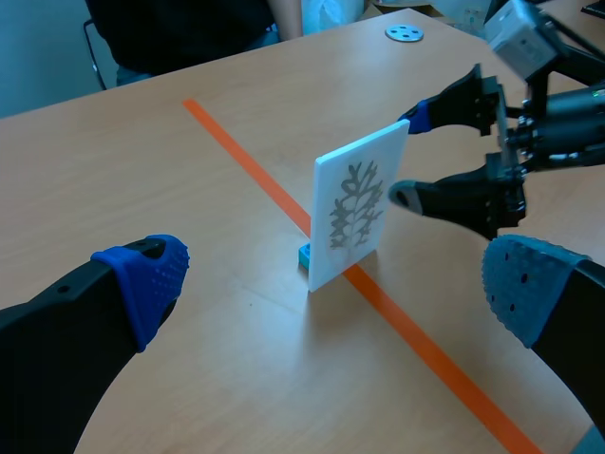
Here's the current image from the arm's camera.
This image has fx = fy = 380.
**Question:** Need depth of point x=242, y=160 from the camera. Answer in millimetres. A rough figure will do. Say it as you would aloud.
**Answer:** Four hundred seventy-one millimetres.

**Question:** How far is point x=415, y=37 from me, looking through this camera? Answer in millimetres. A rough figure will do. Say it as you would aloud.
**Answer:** Seven hundred twenty-six millimetres.

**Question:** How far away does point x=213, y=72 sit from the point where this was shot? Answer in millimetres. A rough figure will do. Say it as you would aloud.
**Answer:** Six hundred fourteen millimetres.

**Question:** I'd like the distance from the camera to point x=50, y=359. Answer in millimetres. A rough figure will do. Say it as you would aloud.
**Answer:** Sixty-nine millimetres.

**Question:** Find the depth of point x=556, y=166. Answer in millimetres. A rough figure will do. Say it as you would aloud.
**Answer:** Two hundred fifty-three millimetres.

